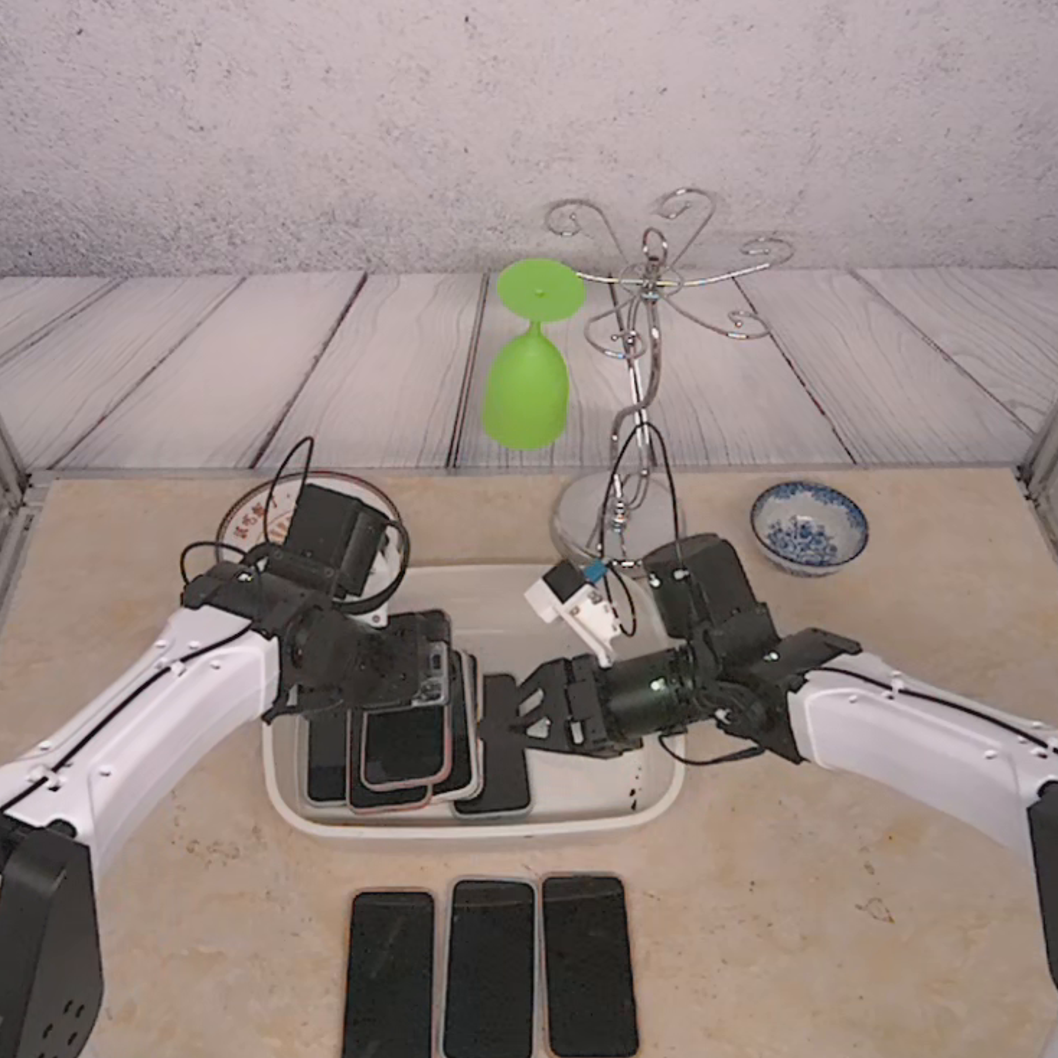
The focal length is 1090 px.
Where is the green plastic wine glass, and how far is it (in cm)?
(523, 385), 98.8 cm
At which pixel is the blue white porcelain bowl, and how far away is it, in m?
(806, 528), 1.164 m
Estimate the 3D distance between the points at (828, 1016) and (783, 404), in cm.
64.2
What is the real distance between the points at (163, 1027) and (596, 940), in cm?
34.8
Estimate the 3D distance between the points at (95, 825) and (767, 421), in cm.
93.4
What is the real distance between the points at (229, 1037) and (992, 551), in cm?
89.6
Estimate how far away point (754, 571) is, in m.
1.124
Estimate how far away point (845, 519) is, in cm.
113.5
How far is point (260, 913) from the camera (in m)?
0.913
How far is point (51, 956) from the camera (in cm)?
45.4
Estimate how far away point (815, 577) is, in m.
1.101
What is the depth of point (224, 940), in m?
0.901
